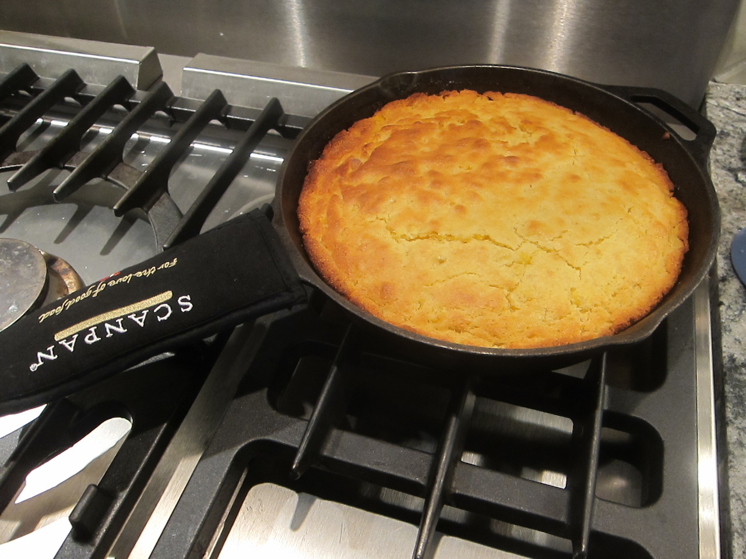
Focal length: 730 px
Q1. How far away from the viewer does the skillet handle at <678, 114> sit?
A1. 0.553m

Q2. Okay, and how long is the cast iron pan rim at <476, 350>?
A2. 0.257m

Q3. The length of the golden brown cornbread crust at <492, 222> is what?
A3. 0.270m

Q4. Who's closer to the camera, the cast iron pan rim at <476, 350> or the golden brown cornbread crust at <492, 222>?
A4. the cast iron pan rim

